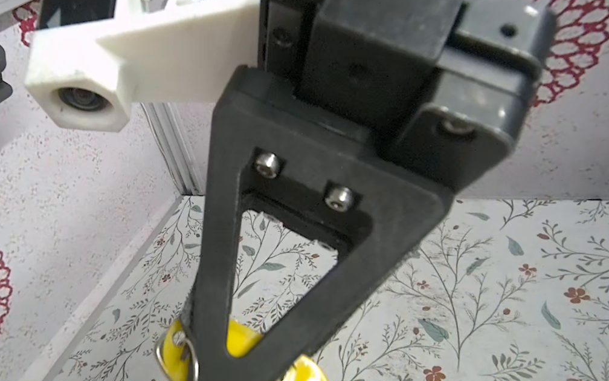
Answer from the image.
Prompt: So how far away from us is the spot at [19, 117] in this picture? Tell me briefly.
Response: From where the picture was taken, the spot at [19, 117] is about 49.0 centimetres away.

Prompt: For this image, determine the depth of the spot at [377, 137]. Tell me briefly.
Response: Looking through the camera, the spot at [377, 137] is about 11.8 centimetres away.

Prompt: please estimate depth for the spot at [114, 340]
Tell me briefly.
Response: Looking through the camera, the spot at [114, 340] is about 51.6 centimetres away.

